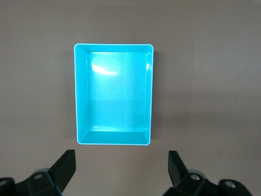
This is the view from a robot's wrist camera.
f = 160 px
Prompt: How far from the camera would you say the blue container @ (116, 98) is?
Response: roughly 59.9 centimeters

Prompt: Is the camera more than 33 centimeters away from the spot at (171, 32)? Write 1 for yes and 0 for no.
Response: 1

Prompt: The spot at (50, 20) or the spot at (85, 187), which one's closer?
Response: the spot at (50, 20)

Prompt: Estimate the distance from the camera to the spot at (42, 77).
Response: roughly 58.5 centimeters

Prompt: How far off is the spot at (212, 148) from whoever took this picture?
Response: roughly 62.9 centimeters

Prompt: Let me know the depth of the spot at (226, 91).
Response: roughly 59.6 centimeters

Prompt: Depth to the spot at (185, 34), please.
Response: roughly 56.5 centimeters

